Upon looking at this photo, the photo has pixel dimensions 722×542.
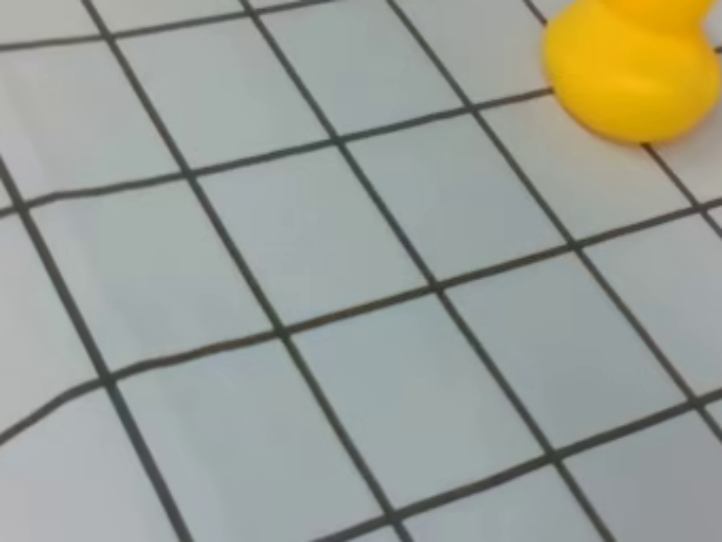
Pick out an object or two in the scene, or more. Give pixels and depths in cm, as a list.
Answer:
- cloth [295, 333]: 27.4 cm

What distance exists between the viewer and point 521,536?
255 millimetres

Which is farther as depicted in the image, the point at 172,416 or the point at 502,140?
the point at 502,140

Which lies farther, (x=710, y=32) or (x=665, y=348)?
(x=710, y=32)

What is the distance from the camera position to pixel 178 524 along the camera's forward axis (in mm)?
239

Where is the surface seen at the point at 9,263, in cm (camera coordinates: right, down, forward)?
(-7.4, -0.2, 26.9)

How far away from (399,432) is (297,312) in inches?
1.40

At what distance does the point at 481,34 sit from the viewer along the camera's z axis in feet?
1.172

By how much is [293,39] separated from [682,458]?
14.5cm

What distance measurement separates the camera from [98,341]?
0.261 m

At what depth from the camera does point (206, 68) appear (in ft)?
1.057

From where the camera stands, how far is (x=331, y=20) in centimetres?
34.6

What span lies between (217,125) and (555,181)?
3.35 inches

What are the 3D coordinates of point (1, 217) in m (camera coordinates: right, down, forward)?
(-0.078, -0.012, 0.276)

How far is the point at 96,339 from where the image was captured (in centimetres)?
26.1

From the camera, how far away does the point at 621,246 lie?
1.035ft
